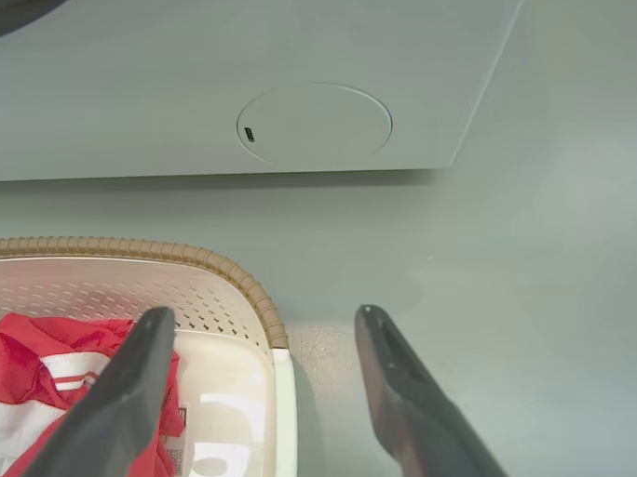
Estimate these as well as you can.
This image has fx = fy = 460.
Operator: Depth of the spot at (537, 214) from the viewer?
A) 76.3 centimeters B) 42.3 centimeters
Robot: B
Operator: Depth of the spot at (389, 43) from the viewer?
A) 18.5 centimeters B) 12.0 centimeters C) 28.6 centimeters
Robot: C
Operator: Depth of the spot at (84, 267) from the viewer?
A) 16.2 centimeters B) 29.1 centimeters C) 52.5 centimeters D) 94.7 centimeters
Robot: B
